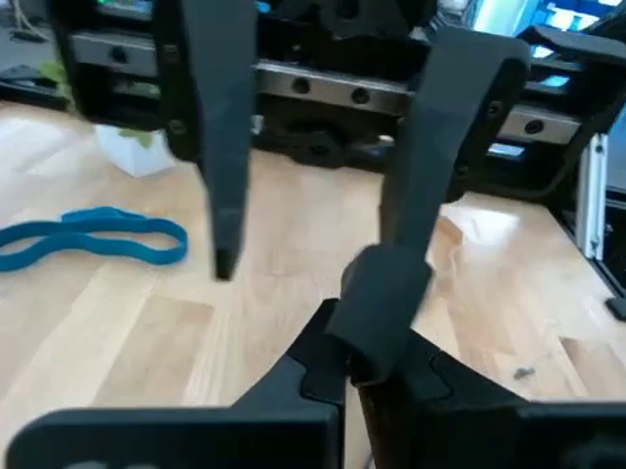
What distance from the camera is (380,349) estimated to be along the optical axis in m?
0.076

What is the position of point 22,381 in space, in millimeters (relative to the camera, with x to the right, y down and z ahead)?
(-164, 83, 232)

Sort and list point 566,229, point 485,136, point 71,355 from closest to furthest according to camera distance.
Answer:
point 485,136
point 71,355
point 566,229

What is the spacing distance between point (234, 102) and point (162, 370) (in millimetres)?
204

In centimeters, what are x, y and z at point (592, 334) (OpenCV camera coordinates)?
(23.8, 8.5, 36.0)

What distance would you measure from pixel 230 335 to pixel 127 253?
0.374 ft

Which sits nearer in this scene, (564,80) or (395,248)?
(395,248)

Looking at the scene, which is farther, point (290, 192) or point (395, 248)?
point (290, 192)

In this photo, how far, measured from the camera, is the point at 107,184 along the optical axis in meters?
0.408

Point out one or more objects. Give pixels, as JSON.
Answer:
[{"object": "blue band", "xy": [81, 240]}]

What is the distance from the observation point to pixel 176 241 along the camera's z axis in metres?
0.357

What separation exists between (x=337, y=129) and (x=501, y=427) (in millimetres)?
125

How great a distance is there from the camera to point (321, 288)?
0.344 meters

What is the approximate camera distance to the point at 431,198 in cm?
9.6

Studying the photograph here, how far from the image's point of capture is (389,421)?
74 millimetres

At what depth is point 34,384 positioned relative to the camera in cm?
23.1

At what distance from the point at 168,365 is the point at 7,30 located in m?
4.391

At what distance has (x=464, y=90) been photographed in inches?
4.50
